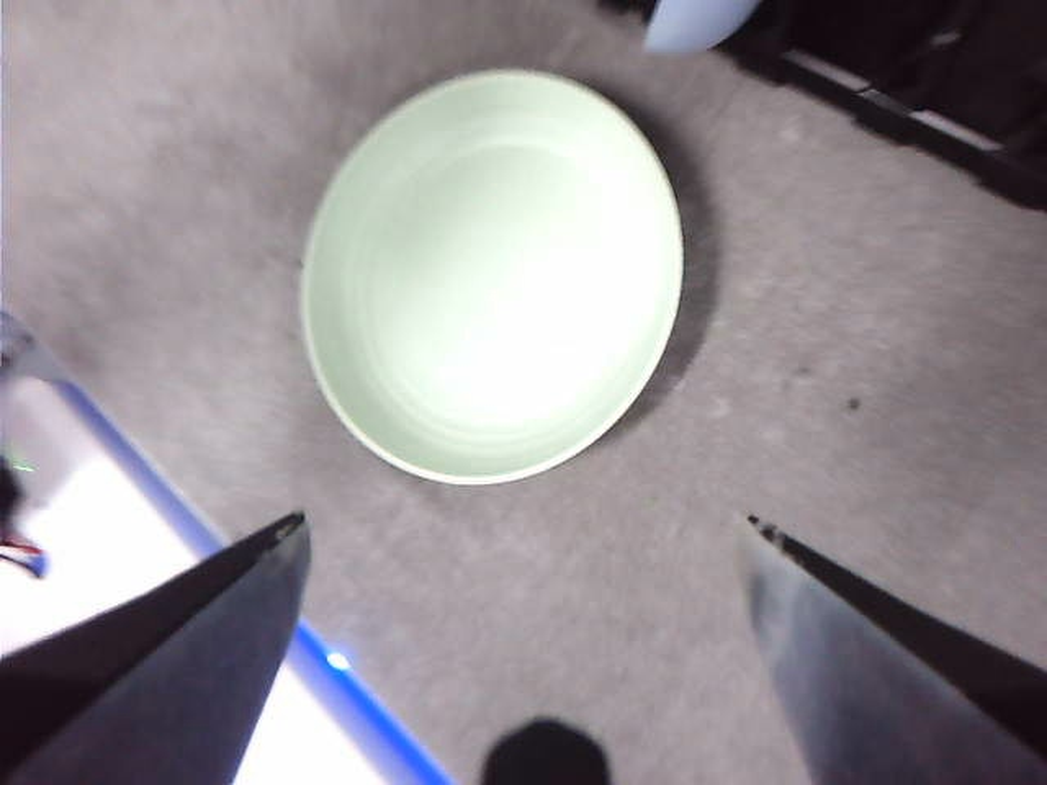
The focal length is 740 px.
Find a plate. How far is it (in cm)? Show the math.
Pixel: (493, 273)
Endpoints: (491, 72), (491, 481)
Span in pixels = 481 - 72 = 409 px
Actual span ≈ 19.6 cm
Distance = focal length · actual span / span in pixels = 740 · 19.6 / 409 = 35.5 cm
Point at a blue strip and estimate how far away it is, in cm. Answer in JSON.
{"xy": [395, 753], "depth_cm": 37.5}
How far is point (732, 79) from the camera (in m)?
0.342
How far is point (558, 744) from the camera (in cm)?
34.3
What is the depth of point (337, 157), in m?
0.418
